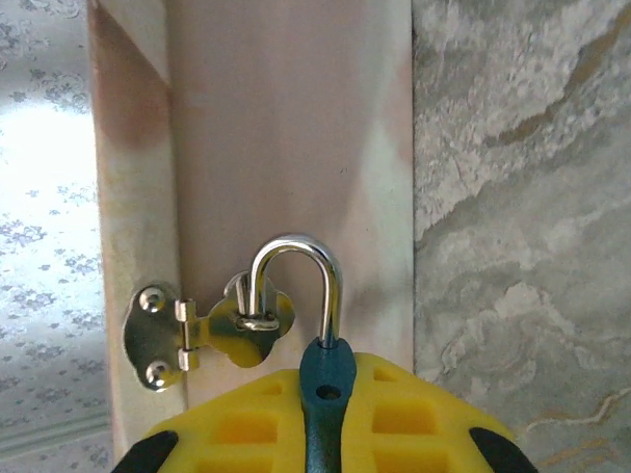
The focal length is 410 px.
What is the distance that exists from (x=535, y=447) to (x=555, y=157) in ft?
0.22

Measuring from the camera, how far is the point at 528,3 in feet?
0.28

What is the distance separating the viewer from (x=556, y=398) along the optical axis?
0.289 ft

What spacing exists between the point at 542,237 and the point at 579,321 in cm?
1.9

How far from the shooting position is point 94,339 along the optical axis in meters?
0.62

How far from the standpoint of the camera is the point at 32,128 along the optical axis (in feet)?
1.35

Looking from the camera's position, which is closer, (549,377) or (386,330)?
(549,377)

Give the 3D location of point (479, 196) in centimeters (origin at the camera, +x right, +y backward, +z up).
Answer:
(4.1, -10.1, 1.0)

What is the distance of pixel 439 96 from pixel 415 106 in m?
0.01

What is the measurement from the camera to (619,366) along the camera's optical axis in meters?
0.08

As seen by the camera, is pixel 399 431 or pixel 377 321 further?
pixel 377 321

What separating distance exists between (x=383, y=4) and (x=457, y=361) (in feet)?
0.35

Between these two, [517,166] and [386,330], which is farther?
[386,330]

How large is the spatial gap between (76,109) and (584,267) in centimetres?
47.3

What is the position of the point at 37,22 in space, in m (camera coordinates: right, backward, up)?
(-0.251, -0.362, 0.194)

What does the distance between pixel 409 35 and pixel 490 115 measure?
0.135 feet

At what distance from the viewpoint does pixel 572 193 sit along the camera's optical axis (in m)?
0.08

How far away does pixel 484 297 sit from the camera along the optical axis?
0.10 metres

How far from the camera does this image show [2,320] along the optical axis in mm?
536

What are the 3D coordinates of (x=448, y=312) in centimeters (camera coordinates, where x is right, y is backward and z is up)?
(3.7, -11.4, -2.1)

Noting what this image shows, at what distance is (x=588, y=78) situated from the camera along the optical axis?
76mm
